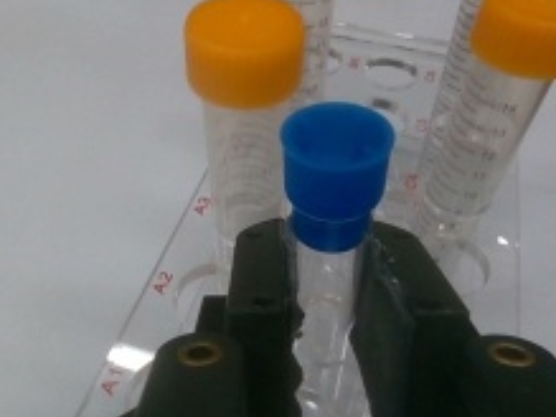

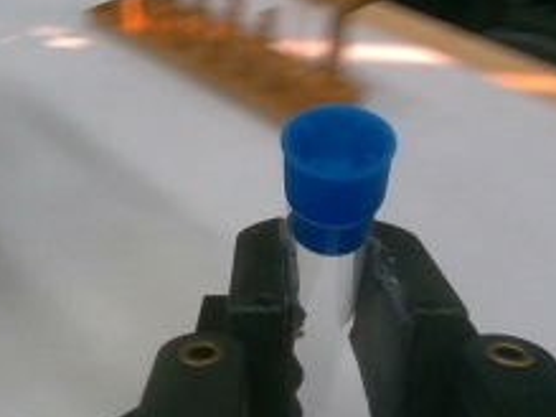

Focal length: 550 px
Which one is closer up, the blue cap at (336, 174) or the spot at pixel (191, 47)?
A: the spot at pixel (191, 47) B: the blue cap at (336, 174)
B
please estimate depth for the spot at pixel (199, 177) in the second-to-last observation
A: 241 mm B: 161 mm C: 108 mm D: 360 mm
A
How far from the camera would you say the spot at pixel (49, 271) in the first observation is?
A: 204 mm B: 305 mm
A
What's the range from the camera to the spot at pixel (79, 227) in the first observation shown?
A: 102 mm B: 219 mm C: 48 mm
B
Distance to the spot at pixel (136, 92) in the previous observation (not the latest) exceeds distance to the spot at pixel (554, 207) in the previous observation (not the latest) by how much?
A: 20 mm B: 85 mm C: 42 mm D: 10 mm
C
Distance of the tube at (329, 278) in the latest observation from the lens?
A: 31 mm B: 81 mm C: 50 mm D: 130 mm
B
